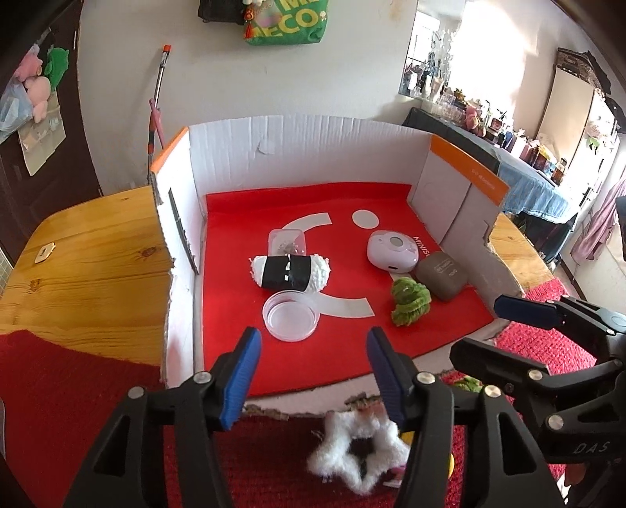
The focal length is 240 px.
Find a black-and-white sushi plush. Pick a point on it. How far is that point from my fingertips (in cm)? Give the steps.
Where the fingertips would meet: at (313, 333), depth ~ 13.1 cm
Black-and-white sushi plush: at (305, 274), depth ~ 18.5 cm
Forward = object depth - fingertip depth = 18.5 - 13.1 = 5.4 cm
Right of the fingertips ~ -0.6 cm
Down from the fingertips ~ -3.3 cm
Straight-line distance = sqrt(forward**2 + right**2 + down**2) = sqrt(5.4**2 + (-0.6)**2 + (-3.3)**2) = 6.4 cm
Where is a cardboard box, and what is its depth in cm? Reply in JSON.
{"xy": [457, 198], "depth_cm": 22.3}
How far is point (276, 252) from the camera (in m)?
0.201
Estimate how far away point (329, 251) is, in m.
0.233
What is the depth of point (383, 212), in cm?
28.2
